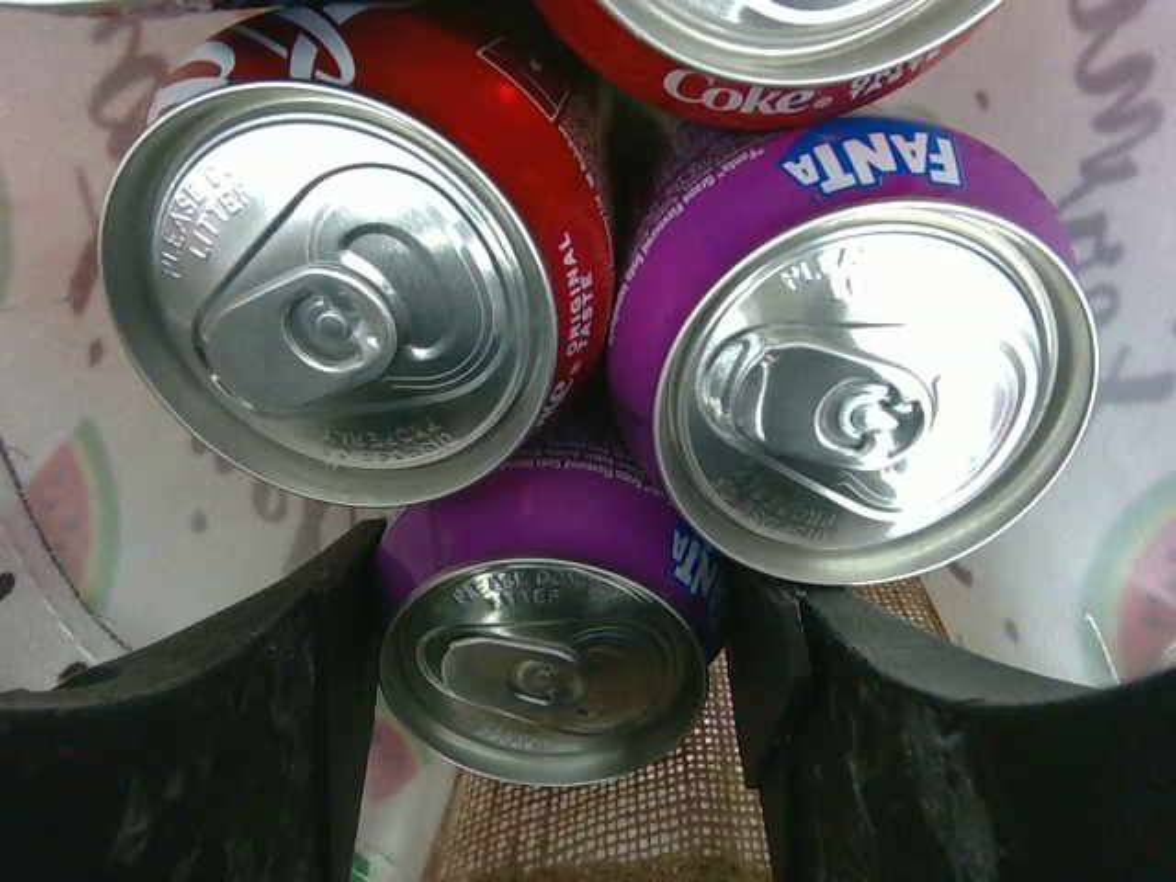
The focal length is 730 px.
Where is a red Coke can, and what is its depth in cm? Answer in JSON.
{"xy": [357, 237], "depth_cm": 8.0}
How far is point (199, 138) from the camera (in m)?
0.08
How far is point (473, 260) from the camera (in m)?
0.08
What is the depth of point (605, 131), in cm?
10.1
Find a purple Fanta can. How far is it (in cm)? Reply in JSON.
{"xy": [855, 362], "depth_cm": 8.7}
